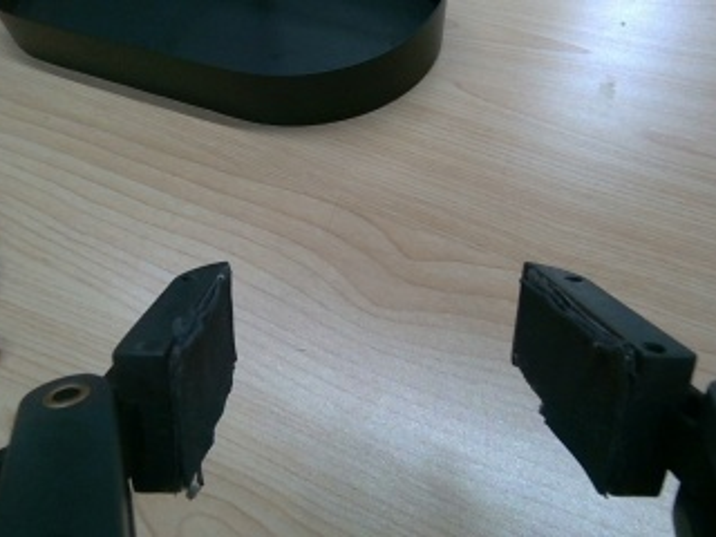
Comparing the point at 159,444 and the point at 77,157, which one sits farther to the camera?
the point at 77,157

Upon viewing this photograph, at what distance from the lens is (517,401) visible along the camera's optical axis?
16.5 centimetres

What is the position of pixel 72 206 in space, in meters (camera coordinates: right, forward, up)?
(-0.133, 0.219, 0.029)

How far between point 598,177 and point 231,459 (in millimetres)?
187

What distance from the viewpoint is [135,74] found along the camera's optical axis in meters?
0.26

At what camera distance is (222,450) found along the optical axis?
15.9 cm

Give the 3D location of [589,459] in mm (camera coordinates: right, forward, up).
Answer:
(37, 79, -30)

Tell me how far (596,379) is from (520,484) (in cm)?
9.1

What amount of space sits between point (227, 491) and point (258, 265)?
0.09 meters

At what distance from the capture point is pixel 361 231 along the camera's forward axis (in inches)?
8.09

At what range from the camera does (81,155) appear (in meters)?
0.24

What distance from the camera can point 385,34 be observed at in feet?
0.90

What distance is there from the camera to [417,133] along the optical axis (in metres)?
0.23

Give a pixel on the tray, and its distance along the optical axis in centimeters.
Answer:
[307, 90], 22.3 centimeters

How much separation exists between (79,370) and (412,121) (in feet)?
0.60

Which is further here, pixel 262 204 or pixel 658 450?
pixel 262 204

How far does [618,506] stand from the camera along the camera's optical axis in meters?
0.15

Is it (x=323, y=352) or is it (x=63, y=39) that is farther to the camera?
(x=63, y=39)
